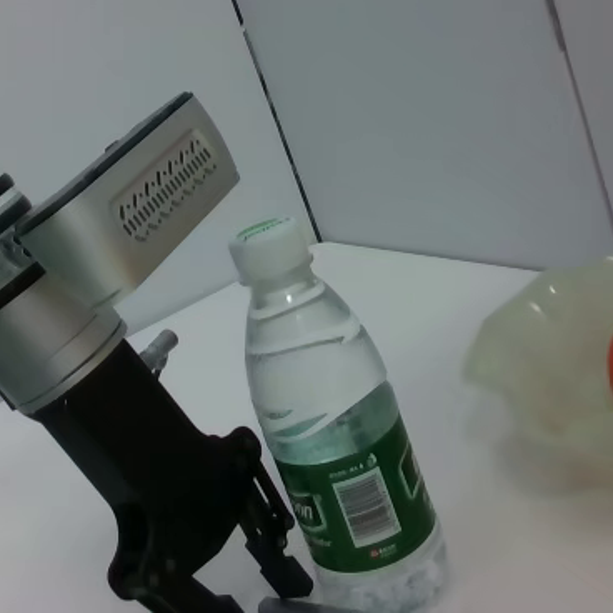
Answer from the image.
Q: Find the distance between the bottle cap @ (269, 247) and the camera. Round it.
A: Relative to the camera, the bottle cap @ (269, 247) sits at a depth of 42 centimetres.
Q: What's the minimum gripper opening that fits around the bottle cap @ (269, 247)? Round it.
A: The real width of the bottle cap @ (269, 247) is roughly 3 centimetres.
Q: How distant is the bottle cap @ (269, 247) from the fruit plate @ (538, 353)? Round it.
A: Between the fruit plate @ (538, 353) and the bottle cap @ (269, 247), the distance is 21 centimetres.
